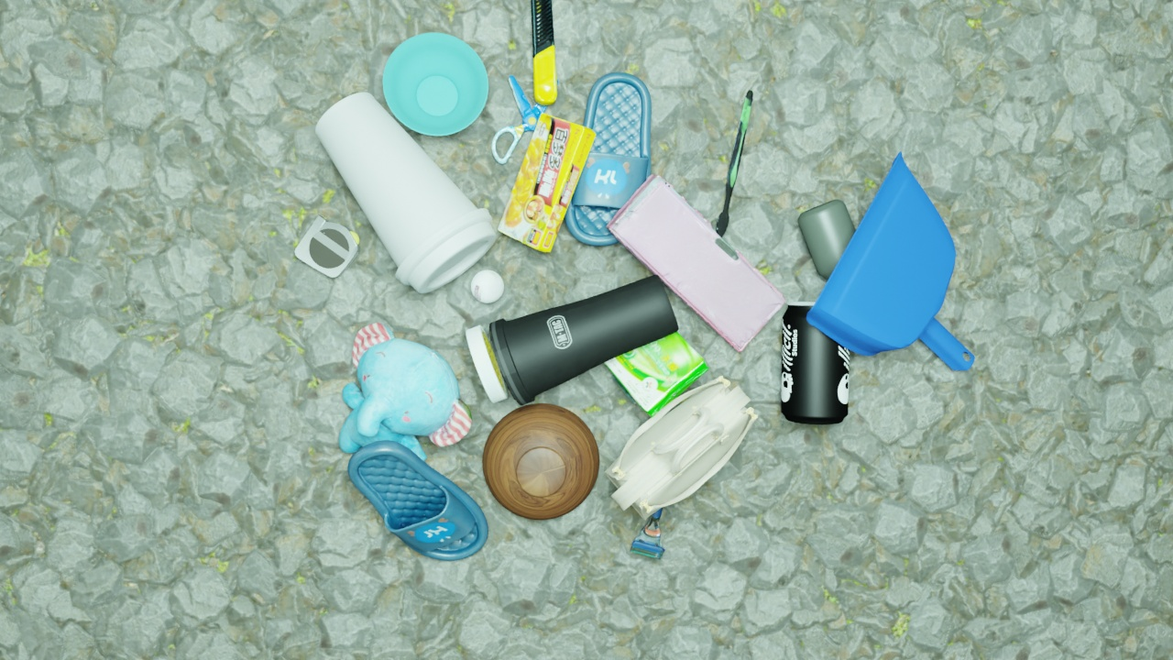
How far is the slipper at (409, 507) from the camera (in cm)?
100.0
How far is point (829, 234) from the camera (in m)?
1.01
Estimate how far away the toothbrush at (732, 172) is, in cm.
105.0
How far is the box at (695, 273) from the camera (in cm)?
101.8
